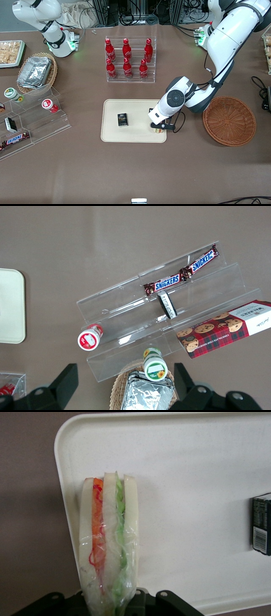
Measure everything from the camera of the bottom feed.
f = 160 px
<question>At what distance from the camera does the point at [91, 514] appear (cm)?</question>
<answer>Estimated at 13 centimetres.</answer>
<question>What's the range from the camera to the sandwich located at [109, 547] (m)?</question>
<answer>0.11 metres.</answer>
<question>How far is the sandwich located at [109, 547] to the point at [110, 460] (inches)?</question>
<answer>That's roughly 4 inches.</answer>
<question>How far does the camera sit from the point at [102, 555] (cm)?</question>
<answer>About 11 centimetres from the camera.</answer>
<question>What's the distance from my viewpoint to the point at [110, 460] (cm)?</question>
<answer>It's about 18 centimetres away.</answer>
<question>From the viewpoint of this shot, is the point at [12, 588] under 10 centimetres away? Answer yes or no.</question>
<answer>No</answer>
